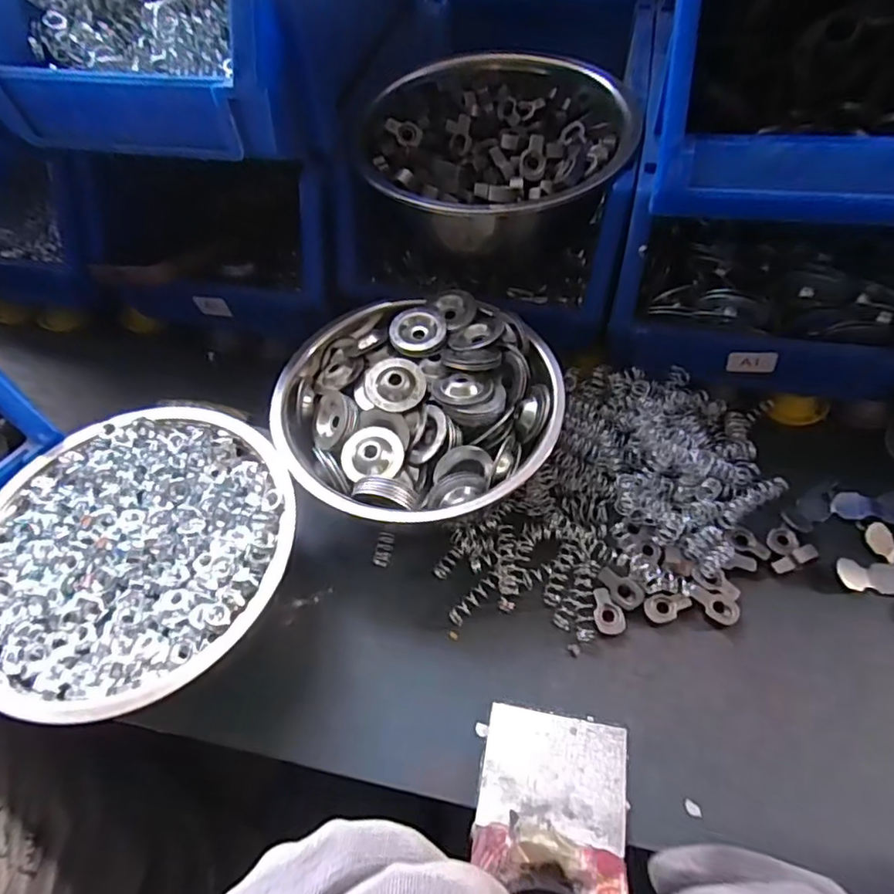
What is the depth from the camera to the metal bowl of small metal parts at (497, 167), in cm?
44.3
